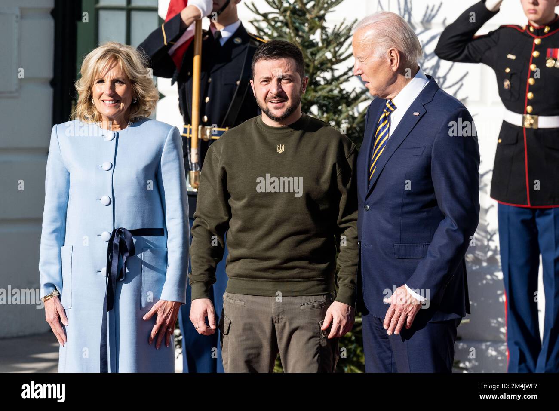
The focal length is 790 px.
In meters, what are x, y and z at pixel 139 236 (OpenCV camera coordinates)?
(-0.57, 0.13, 3.23)

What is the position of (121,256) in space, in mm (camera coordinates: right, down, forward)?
(-642, 208, 3191)

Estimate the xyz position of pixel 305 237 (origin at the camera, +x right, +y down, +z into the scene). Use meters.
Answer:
(0.10, 0.13, 3.12)

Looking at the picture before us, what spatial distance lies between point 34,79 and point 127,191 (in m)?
3.65

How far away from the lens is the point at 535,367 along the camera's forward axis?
4.55 m

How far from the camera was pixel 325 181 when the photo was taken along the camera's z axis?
3125 millimetres

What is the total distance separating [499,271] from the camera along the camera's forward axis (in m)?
5.61

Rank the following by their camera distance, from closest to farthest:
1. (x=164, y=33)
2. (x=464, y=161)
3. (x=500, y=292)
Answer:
(x=464, y=161), (x=164, y=33), (x=500, y=292)

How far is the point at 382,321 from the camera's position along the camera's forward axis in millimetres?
3166

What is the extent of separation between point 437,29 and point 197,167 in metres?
2.27

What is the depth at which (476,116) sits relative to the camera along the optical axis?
18.4ft

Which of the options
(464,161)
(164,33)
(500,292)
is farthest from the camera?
(500,292)

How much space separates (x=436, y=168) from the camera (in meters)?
2.97

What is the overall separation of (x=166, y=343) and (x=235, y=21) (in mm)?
2019

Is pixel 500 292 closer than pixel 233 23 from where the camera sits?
No

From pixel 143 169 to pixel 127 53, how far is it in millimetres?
487

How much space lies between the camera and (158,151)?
3.25 metres

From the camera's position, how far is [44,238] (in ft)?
10.6

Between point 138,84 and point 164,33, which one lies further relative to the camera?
point 164,33

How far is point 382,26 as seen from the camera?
3107 millimetres

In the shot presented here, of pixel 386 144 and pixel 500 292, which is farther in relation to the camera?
pixel 500 292

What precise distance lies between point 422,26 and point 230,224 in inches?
120

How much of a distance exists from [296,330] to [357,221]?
0.50m
